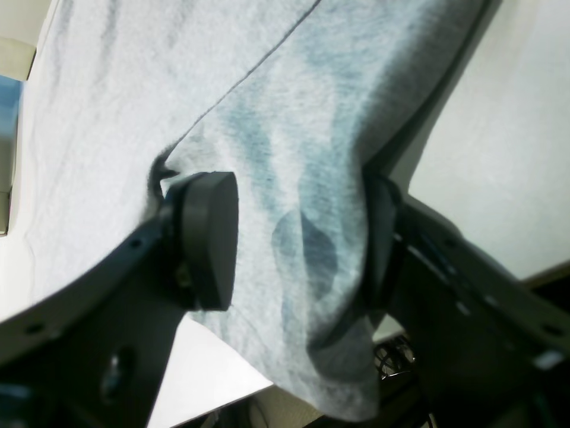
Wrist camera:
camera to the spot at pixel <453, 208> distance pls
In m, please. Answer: 0.108 m
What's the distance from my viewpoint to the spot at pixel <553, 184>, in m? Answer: 0.090 m
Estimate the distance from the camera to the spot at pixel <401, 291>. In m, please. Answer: 0.085 m
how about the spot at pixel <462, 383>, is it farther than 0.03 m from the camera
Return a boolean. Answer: True
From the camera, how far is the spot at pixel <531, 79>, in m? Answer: 0.096 m
